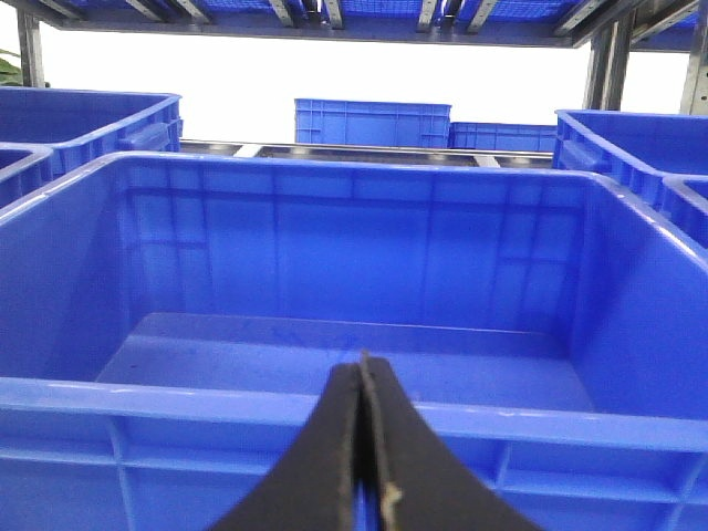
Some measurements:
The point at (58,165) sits 49 cm from the camera.
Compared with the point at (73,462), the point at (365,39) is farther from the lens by 183 cm.
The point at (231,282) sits 52 cm from the camera.
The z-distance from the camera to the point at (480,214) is 48 cm.
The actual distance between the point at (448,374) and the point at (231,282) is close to 22 cm.
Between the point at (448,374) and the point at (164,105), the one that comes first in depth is the point at (448,374).
